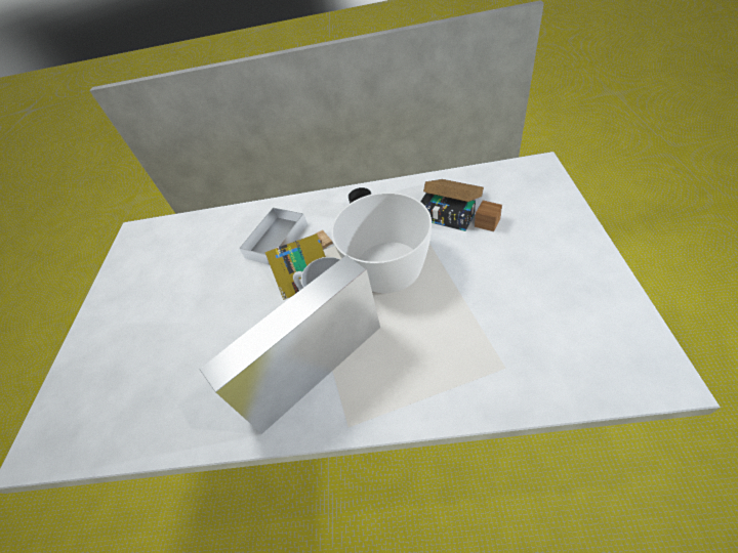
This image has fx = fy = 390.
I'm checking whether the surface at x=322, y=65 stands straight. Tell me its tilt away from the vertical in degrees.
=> 0
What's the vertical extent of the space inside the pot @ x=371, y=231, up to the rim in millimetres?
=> 111
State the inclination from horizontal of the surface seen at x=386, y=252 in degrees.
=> 0
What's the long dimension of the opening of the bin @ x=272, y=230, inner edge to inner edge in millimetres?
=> 131
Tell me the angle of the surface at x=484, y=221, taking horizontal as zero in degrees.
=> 90
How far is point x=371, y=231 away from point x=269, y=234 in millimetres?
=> 251
